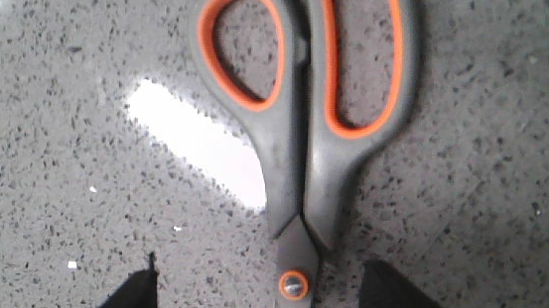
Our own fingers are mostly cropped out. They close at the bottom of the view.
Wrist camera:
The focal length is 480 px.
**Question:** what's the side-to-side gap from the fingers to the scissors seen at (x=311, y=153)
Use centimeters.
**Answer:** 1.7 centimeters right

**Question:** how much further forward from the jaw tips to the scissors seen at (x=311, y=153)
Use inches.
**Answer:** ~2.3 inches

